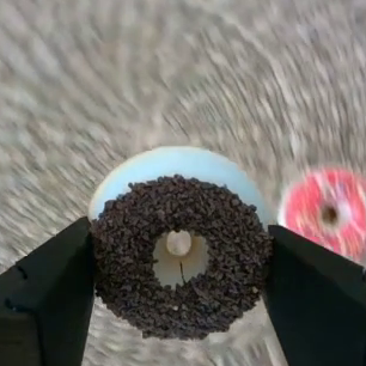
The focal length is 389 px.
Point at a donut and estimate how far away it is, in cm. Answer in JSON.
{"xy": [178, 206], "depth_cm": 8.7}
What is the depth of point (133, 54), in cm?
21.0
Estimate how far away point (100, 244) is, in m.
0.090
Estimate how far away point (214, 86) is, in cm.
20.7
